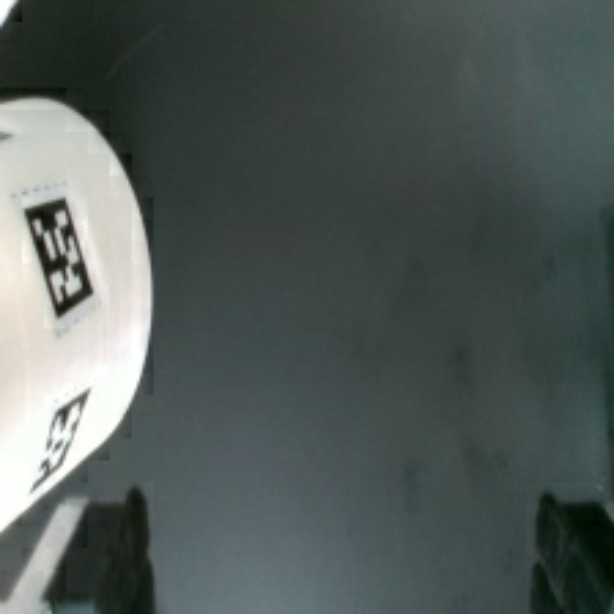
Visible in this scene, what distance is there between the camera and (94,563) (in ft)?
0.231

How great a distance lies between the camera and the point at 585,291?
0.201 m

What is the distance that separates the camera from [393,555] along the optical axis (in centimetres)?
20.7

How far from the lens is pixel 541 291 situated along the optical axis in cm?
19.9

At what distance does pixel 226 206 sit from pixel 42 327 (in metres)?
0.081

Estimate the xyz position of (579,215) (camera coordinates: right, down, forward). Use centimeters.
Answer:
(12.2, -2.2, 19.7)

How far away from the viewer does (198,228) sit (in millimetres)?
186

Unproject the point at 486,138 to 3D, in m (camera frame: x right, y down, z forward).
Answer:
(0.077, -0.040, 0.191)

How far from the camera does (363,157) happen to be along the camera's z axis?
0.188m

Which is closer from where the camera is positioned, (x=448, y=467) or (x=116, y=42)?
(x=116, y=42)

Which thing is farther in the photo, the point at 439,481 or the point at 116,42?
the point at 439,481

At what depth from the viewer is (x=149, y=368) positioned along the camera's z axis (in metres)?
0.190

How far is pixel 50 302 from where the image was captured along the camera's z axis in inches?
4.84

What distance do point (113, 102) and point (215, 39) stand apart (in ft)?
0.144

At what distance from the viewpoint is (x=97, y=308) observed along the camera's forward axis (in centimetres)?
14.4

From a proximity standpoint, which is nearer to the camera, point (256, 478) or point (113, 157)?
point (113, 157)

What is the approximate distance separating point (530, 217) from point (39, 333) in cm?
19.1

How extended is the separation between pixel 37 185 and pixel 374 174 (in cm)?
12.5

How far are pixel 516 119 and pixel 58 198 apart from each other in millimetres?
180

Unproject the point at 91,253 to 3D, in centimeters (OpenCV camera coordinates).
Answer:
(-7.3, -0.9, 14.5)
